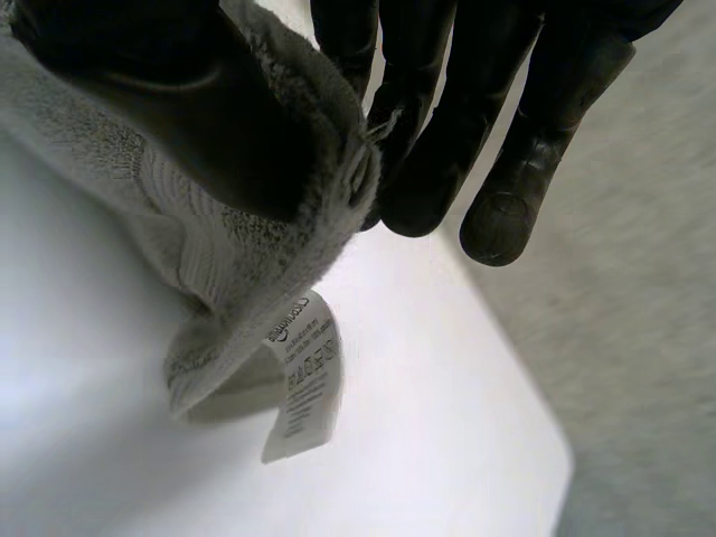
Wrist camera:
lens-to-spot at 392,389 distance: 488 mm
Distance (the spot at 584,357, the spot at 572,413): 99 mm
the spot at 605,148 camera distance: 624 mm
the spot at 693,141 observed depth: 565 mm
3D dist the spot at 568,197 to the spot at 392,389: 410 mm
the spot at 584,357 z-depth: 685 mm
